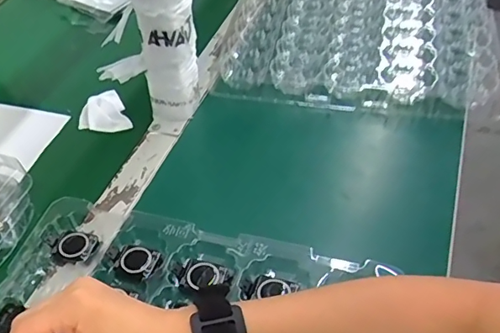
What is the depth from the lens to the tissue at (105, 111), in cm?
60.9
